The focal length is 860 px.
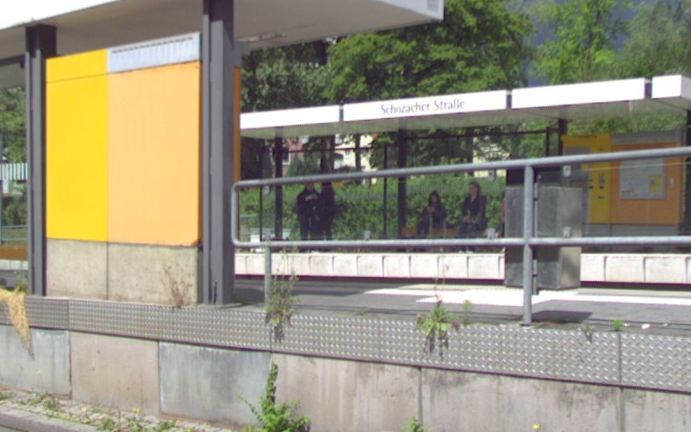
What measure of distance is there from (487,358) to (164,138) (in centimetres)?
309

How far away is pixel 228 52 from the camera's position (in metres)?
6.20

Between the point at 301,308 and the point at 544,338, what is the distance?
1923mm

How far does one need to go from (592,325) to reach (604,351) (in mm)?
254

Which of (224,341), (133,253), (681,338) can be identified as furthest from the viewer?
(133,253)

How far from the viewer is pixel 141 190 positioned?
6.66 m

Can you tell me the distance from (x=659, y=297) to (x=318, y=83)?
31.3 meters

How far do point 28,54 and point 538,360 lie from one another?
5428 millimetres

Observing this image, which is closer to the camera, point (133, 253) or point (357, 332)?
point (357, 332)

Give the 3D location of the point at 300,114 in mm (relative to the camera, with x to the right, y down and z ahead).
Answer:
(-935, -2005, 17462)

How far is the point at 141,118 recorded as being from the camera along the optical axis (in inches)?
264

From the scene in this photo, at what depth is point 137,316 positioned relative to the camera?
260 inches

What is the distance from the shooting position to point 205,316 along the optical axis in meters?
6.16

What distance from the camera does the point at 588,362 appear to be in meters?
4.43

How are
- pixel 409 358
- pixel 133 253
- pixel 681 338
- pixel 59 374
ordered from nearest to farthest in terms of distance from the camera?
pixel 681 338
pixel 409 358
pixel 133 253
pixel 59 374

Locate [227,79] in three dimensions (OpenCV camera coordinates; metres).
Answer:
(-0.85, -0.95, 6.17)

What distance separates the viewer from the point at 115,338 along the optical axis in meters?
6.84

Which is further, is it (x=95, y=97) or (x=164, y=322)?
(x=95, y=97)

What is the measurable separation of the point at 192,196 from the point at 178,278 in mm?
621

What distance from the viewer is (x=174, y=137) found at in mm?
6473

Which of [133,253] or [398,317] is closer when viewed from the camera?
[398,317]

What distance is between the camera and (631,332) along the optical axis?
14.1 ft

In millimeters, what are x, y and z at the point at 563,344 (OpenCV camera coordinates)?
(1111, 640, 4474)
